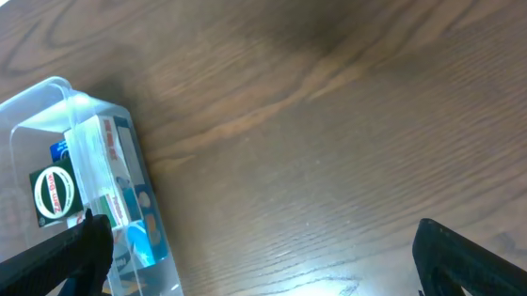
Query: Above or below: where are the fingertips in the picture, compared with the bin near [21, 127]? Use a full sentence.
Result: In the picture, the fingertips are below the bin near [21, 127].
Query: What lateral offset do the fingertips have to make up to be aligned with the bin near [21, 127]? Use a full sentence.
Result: The lateral offset of the bin near [21, 127] from the gripper fingertips is 27.2 cm left.
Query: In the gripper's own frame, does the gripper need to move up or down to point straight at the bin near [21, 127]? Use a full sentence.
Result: To aim directly at the bin near [21, 127], the end effector must shift, in its own frame, down.
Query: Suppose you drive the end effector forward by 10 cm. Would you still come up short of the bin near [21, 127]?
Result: Yes.
